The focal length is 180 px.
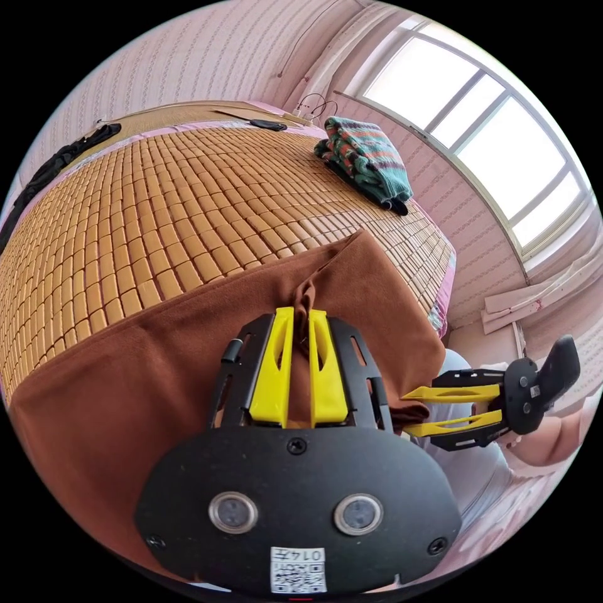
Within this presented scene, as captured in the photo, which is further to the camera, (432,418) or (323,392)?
(432,418)

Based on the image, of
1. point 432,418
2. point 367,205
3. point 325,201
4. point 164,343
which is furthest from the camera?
point 367,205

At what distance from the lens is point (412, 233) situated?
0.462 m

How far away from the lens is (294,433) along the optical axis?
4.9 cm

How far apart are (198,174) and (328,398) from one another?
15.47 inches

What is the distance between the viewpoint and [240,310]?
0.171 m

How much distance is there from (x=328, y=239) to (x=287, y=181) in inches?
7.09

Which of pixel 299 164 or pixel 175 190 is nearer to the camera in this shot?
pixel 175 190

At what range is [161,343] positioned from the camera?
0.131m

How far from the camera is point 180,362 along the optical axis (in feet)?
0.438

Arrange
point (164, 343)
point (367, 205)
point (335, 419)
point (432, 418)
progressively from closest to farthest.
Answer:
1. point (335, 419)
2. point (164, 343)
3. point (432, 418)
4. point (367, 205)

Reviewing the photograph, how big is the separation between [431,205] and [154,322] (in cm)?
167.0

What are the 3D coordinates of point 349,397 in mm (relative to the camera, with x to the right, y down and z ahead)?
(19, 38, 67)

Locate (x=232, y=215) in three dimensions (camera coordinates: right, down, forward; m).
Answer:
(-0.105, -0.136, 0.229)

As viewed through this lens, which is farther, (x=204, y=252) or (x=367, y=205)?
(x=367, y=205)

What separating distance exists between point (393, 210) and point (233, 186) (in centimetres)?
47.8

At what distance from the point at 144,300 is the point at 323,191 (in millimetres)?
404

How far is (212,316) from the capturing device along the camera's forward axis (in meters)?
0.158

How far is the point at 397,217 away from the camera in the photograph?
0.473 meters

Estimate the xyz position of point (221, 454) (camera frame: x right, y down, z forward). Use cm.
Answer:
(-2.6, 4.7, 4.1)

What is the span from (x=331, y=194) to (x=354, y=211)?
7.0cm

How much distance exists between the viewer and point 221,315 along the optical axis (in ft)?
0.531

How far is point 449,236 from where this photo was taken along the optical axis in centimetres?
104.5
